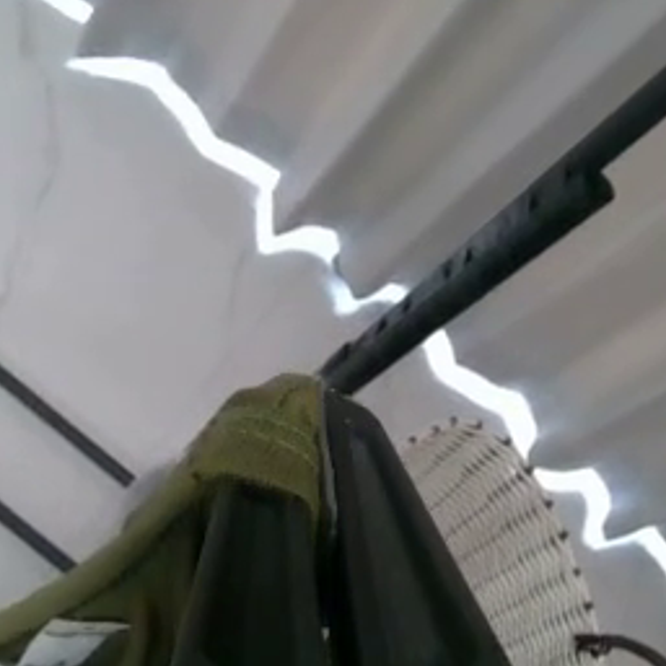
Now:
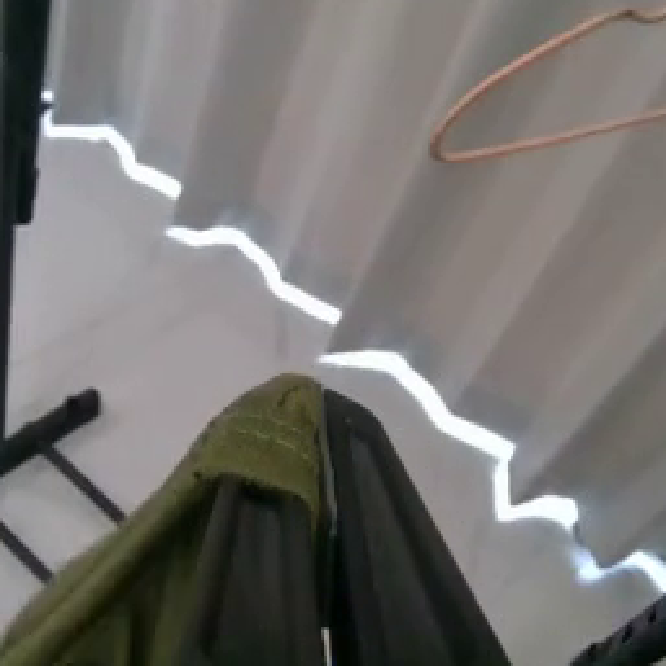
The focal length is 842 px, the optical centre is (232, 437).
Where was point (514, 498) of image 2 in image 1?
[277, 229]
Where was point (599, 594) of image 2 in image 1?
[353, 320]
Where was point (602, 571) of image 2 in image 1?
[357, 303]
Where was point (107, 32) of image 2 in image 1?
out of view
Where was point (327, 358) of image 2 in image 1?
[77, 64]
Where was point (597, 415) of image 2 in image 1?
[362, 136]
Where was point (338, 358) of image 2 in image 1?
[89, 65]
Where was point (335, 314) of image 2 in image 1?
[85, 10]
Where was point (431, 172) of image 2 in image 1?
out of view
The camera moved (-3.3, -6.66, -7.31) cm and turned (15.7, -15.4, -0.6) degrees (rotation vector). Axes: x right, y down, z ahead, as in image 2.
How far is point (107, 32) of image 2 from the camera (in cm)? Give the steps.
Same point in image 1: out of view, so can't triangulate
Depth ≈ 162.1 cm
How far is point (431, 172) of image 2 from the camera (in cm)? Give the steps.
Same point in image 1: out of view, so can't triangulate
Depth ≈ 127.1 cm
